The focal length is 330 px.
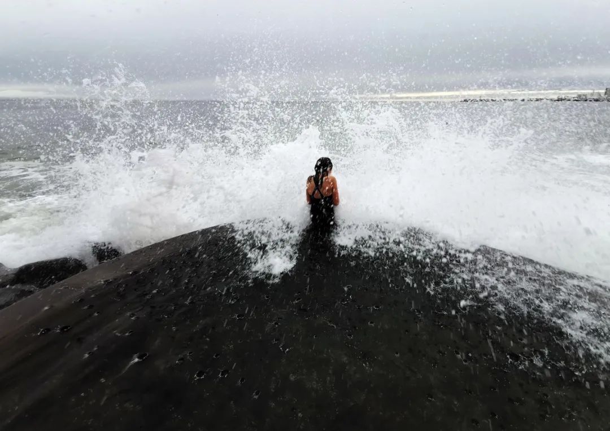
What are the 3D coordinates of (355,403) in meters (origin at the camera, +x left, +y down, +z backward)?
(-0.37, 1.39, -2.45)

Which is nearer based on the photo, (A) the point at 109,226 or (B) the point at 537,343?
(B) the point at 537,343

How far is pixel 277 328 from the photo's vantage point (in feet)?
10.9

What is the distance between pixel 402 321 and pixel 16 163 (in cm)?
2362

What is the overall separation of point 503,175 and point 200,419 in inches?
351

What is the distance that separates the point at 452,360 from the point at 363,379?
0.84 metres

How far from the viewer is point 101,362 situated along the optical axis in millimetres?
2838

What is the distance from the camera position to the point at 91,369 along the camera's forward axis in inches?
108

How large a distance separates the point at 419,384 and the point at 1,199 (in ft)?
47.1

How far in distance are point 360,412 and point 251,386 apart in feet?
2.79

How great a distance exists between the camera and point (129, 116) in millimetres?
10211

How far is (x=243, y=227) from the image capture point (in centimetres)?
617

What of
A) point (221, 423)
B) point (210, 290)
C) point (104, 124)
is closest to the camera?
point (221, 423)

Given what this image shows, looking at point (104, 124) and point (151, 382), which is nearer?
point (151, 382)

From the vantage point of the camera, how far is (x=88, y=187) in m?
8.65

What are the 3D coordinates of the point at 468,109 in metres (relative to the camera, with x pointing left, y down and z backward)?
(-28.92, -18.83, -58.81)

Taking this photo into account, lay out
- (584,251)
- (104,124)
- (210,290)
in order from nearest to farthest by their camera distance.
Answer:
(210,290) → (584,251) → (104,124)

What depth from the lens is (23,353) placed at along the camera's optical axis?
295 cm

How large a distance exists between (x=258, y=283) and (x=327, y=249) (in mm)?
1415

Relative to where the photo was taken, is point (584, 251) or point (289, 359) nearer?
point (289, 359)

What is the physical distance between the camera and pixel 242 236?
5.79 m

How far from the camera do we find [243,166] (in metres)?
9.02

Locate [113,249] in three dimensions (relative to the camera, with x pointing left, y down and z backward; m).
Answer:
(3.72, 0.66, -6.46)
